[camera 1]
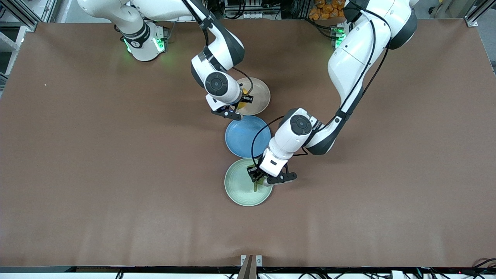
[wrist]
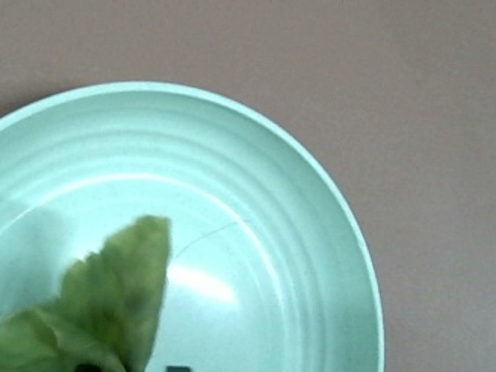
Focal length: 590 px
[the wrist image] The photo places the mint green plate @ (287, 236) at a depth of 226 mm.
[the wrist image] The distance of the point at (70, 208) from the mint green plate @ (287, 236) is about 84 mm.
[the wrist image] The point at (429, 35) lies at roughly 301 mm from the camera.
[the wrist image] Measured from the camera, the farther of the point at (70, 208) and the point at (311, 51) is the point at (311, 51).
